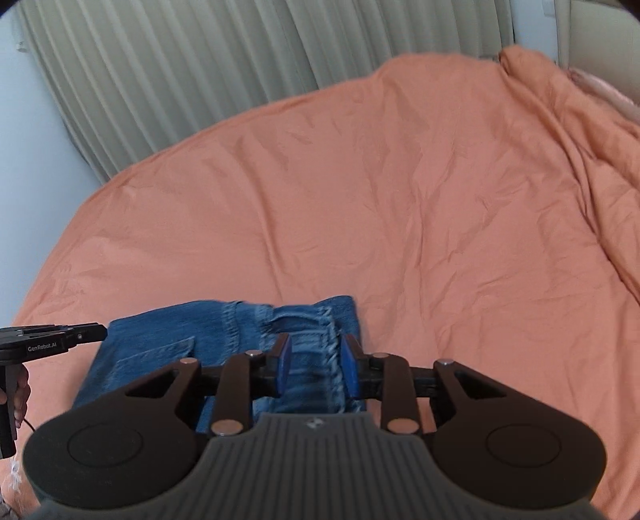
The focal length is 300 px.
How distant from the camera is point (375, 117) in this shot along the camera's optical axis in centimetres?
46.9

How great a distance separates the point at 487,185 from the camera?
31.2cm

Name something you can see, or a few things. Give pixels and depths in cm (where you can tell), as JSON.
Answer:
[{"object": "pants", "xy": [172, 340]}, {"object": "bedsheet", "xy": [400, 200], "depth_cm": 33.7}]

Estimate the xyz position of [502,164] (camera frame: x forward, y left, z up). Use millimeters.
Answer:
(321, -237, 141)

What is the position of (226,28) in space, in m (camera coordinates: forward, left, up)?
(0.871, 0.398, 1.004)

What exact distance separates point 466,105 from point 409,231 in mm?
311

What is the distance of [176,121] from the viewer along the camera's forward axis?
1.138m

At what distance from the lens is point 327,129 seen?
0.520 meters

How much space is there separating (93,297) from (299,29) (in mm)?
1207

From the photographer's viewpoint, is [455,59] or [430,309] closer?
[430,309]

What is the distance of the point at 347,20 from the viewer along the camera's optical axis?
915 mm

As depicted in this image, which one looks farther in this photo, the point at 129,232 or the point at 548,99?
the point at 129,232

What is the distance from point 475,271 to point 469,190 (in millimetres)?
122

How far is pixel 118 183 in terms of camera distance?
2.664ft

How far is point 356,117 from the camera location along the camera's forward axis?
19.63 inches

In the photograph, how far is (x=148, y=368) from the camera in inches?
9.40

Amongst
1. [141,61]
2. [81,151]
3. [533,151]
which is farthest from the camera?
[81,151]

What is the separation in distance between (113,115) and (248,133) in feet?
3.334
